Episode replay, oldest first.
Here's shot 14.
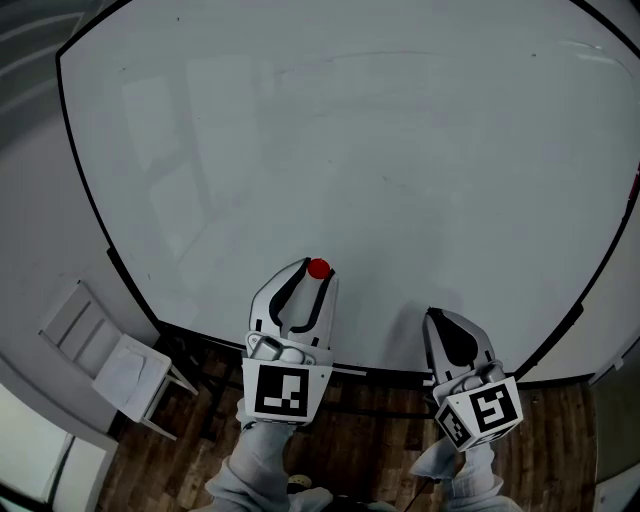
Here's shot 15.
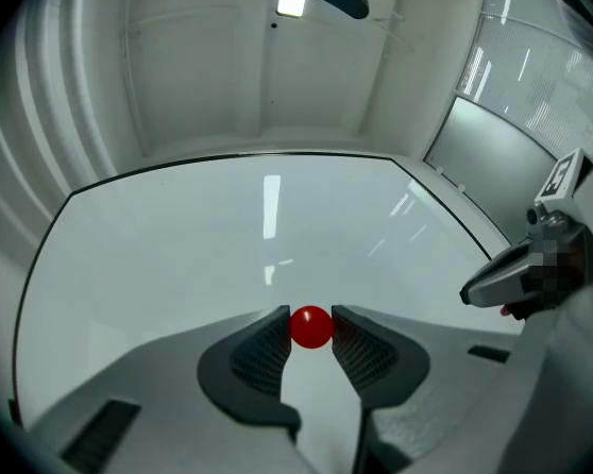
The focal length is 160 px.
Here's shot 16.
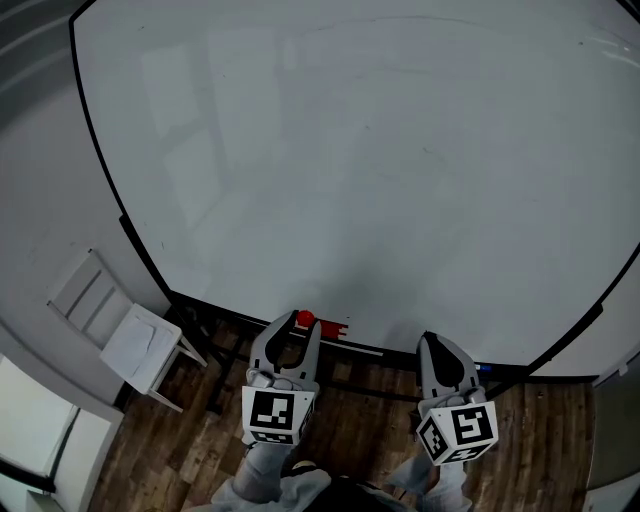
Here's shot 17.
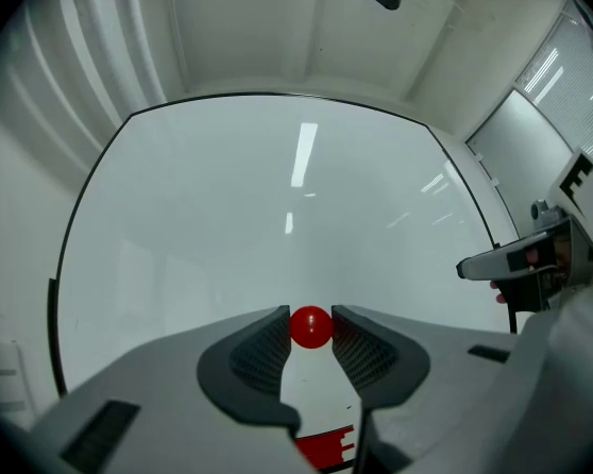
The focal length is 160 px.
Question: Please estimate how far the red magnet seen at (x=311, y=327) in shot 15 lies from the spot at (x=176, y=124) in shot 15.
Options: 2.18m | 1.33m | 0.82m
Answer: 2.18m

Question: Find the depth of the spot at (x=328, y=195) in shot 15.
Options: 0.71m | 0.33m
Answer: 0.33m

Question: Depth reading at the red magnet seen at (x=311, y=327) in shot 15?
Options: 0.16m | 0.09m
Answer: 0.09m

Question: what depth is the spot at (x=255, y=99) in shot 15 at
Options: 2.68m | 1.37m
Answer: 1.37m

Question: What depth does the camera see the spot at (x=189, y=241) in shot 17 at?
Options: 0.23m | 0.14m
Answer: 0.23m

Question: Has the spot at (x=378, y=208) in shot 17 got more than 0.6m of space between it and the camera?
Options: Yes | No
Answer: No

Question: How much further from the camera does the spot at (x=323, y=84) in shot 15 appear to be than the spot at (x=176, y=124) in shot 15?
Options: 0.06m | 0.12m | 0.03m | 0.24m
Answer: 0.24m

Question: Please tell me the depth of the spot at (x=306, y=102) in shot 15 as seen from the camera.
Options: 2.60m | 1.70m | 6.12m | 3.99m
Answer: 1.70m

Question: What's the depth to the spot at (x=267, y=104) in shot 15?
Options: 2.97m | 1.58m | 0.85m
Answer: 1.58m

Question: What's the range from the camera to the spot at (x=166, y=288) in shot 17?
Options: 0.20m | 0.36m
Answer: 0.20m

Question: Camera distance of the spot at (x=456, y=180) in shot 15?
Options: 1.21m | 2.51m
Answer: 1.21m

